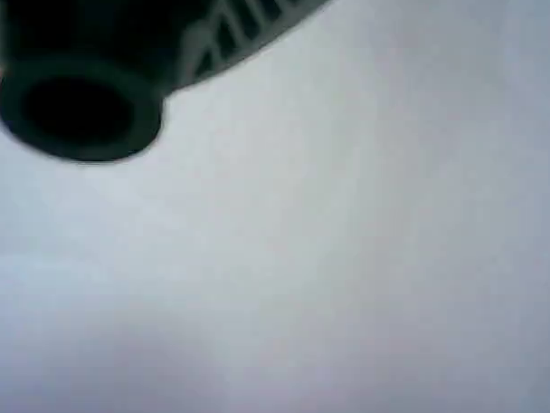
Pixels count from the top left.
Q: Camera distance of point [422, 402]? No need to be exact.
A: Around 243 mm.
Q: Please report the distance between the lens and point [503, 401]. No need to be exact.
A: 241 mm or so.
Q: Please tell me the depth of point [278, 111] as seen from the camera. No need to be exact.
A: That's 181 mm.
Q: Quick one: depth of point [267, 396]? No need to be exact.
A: It's roughly 243 mm from the lens.
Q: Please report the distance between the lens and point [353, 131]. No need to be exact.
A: Roughly 183 mm.
